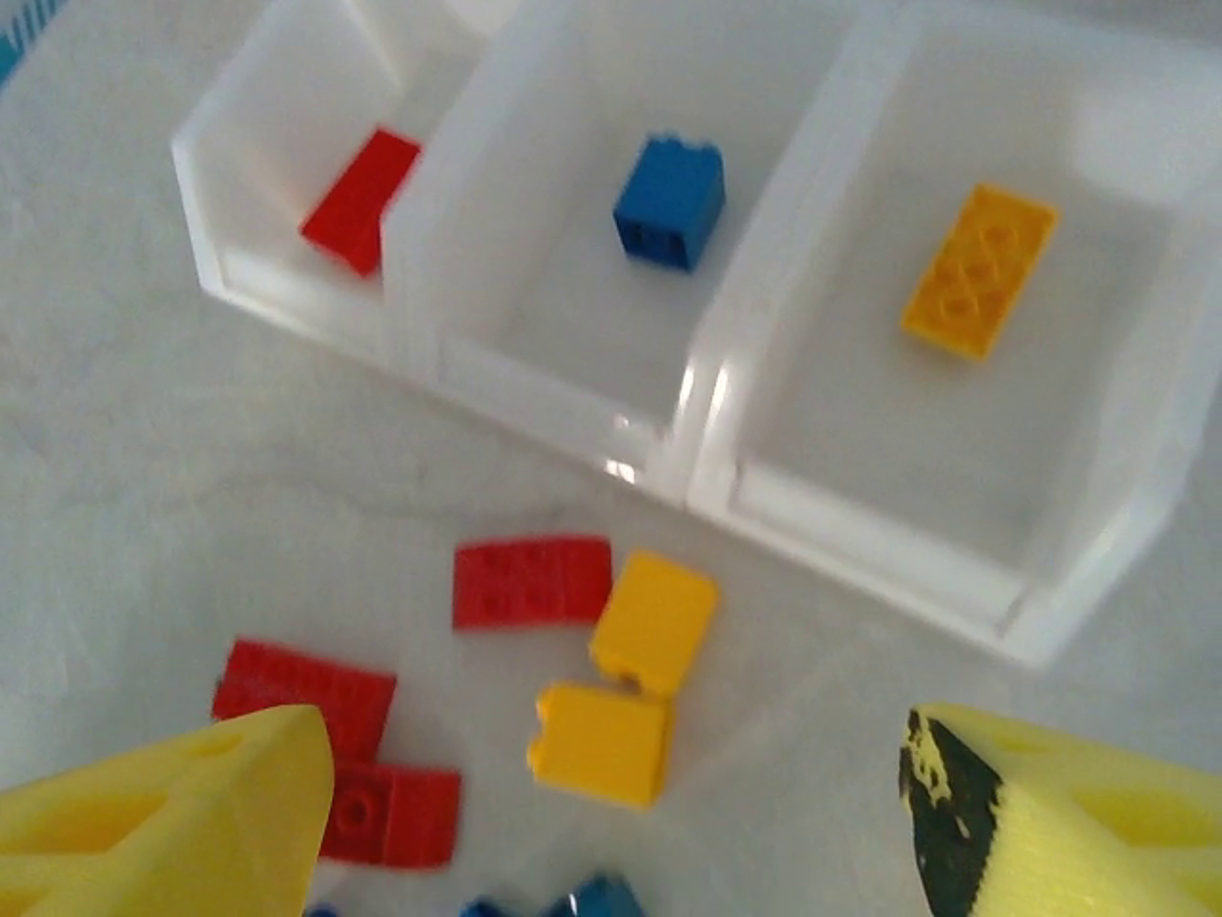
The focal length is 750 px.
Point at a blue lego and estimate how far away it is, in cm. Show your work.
Location: (673, 199)
Endpoints: (648, 258), (694, 145)
Apparent size = sqrt((694 - 648)^2 + (258 - 145)^2) = 122 px
True size ≈ 4.7 cm
Depth = focal length * true size / apparent size = 750 * 4.7 / 122 = 28.9 cm
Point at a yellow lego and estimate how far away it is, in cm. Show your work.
Location: (965, 297)
Endpoints: (942, 249), (1019, 290)
Apparent size = sqrt((1019 - 942)^2 + (290 - 249)^2) = 87 px
True size ≈ 3.1 cm
Depth = focal length * true size / apparent size = 750 * 3.1 / 87 = 26.7 cm
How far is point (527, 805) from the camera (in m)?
0.270
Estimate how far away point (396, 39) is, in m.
0.360
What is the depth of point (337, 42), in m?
0.337
